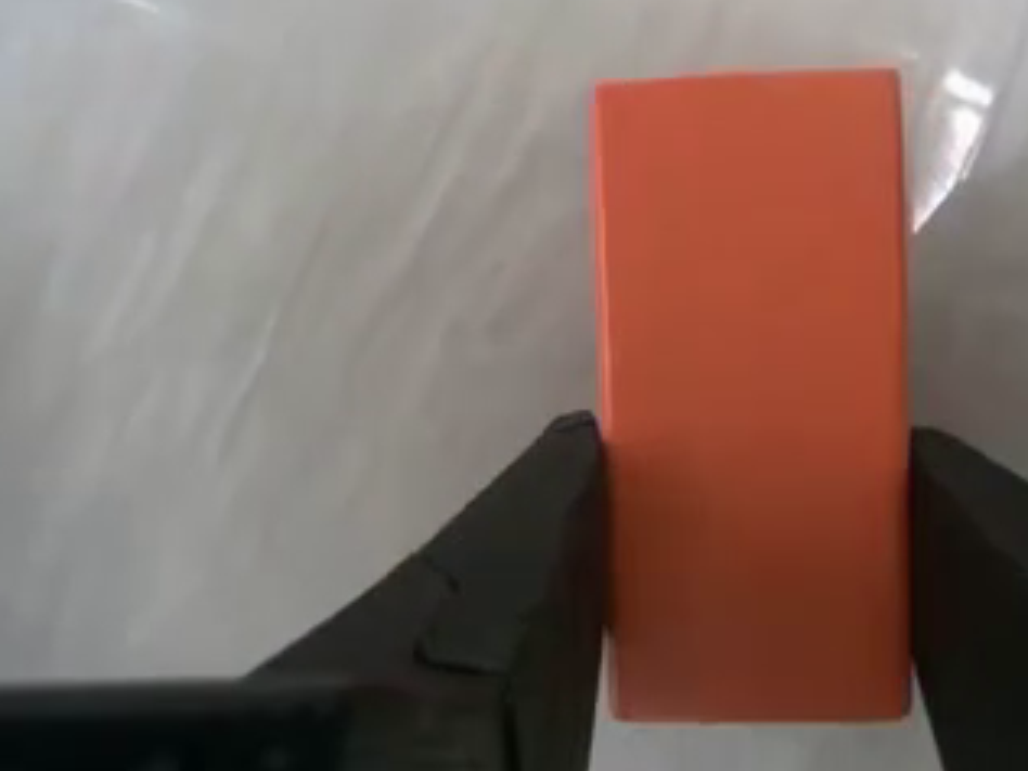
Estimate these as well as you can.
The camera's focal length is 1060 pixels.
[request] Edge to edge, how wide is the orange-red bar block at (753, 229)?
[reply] 1 inch, roughly.
